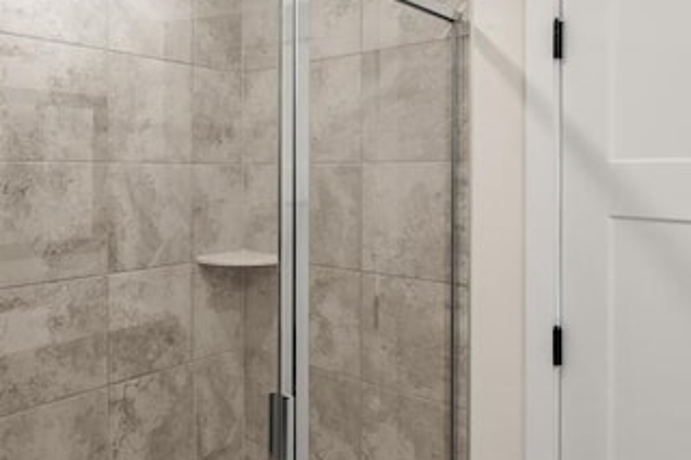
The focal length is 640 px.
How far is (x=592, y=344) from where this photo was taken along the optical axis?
5.10 feet

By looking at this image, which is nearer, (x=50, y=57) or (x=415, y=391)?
(x=50, y=57)

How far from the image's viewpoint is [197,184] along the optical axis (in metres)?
1.05

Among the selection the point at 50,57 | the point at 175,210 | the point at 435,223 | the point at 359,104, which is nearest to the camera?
the point at 50,57

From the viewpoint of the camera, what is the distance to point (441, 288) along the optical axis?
170 cm

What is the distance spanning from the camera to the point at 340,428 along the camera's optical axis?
4.55 feet

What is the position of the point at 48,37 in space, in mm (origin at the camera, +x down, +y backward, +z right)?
(-257, -795, -395)

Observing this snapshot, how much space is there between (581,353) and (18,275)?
1.24 m

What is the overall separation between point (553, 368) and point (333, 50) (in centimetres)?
89

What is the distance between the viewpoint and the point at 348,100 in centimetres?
140

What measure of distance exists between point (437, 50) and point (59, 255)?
3.76ft

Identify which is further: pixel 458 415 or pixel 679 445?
pixel 458 415

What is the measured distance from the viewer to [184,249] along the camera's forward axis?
40.5 inches

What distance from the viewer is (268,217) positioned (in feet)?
4.00

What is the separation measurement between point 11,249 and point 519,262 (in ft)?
4.01

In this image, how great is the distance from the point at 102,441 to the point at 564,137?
120 cm

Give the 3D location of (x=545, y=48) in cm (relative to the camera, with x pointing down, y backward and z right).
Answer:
(-42, -159, 44)

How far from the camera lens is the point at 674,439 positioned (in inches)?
57.4

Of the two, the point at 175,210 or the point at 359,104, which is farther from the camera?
the point at 359,104

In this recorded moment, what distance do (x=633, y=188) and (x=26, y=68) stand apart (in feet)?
4.07

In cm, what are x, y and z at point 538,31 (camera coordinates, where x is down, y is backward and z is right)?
(-46, -160, 43)

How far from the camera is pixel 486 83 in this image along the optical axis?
1.69m

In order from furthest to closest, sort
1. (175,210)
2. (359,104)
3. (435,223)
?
(435,223) → (359,104) → (175,210)
